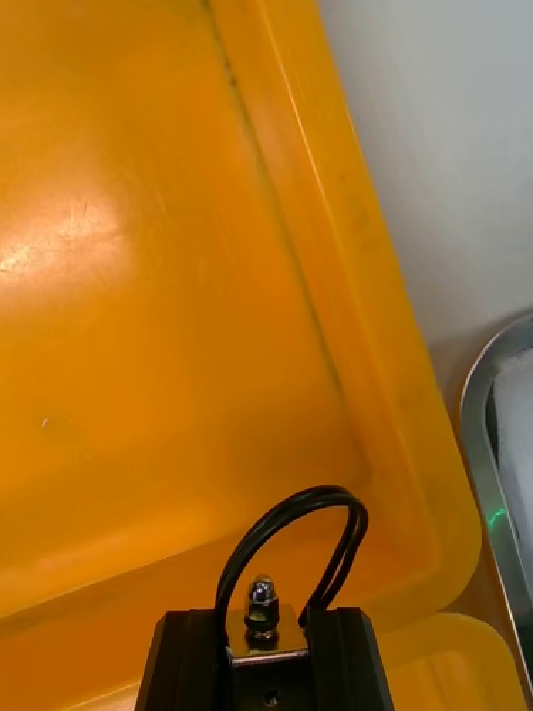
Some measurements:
Give the depth of point (44, 198) relative to the camera. (in millimetres) A rough figure will do.

214

Next, the distance between point (427, 405) and point (78, 390). (in millimetres) A rough figure will do.

138

Which has the lower depth value, point (455, 504) or point (101, 600)?

point (455, 504)

Length of the straight line joining point (348, 445) and point (455, 504)? (in millimetres) A rough figure will do.

68

